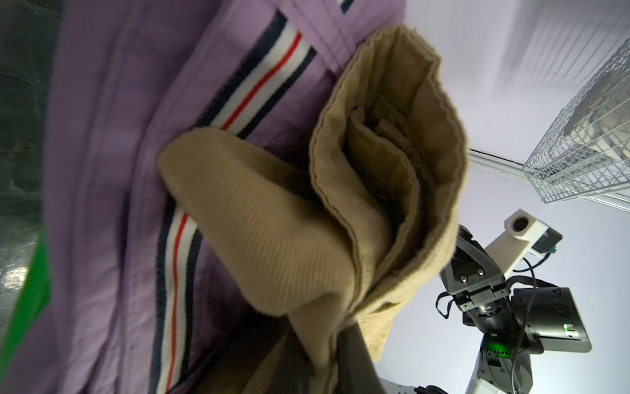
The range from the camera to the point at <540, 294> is 0.28 m.
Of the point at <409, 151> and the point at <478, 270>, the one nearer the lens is the point at <409, 151>.
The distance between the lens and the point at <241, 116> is 0.07 m.
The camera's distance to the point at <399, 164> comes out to 0.08 m.
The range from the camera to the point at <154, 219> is 0.07 m.
